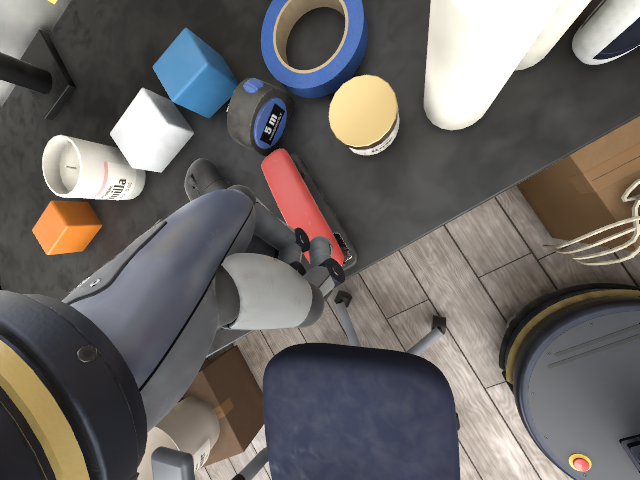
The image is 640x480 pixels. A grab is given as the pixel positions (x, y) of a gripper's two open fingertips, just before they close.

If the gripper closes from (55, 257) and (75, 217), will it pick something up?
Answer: No

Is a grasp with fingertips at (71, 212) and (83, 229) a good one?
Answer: No

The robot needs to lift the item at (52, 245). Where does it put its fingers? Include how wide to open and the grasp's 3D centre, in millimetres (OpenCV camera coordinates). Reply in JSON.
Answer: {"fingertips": [[71, 198], [71, 254]], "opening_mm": 90, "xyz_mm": [-391, -21, 437]}

